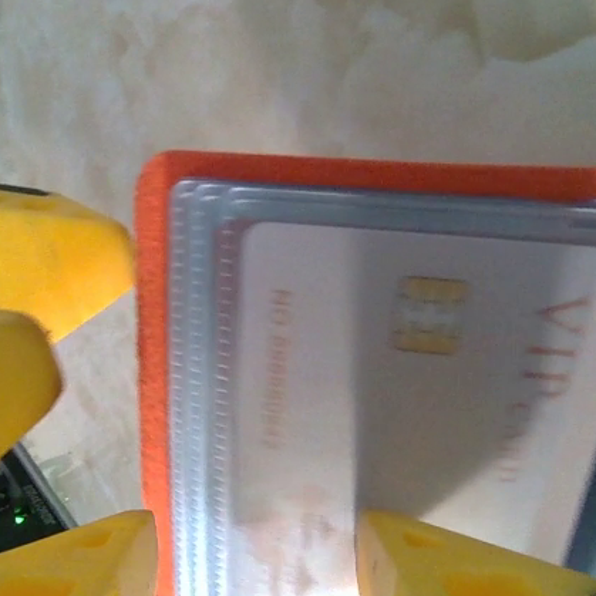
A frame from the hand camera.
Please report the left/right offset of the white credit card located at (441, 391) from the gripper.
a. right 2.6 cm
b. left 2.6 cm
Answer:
a. right 2.6 cm
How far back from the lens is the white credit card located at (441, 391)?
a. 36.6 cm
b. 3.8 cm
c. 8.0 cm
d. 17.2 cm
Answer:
c. 8.0 cm
